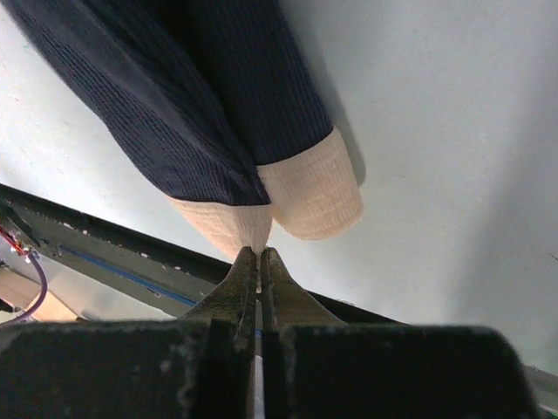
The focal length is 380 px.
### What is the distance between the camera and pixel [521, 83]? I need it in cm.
9.5

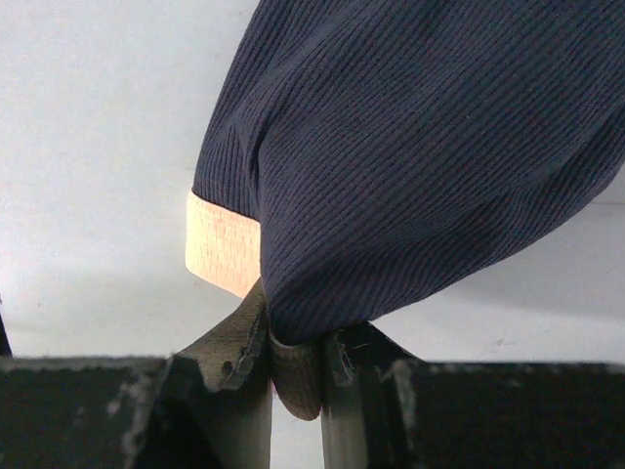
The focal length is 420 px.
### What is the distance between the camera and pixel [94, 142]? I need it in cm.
15.6

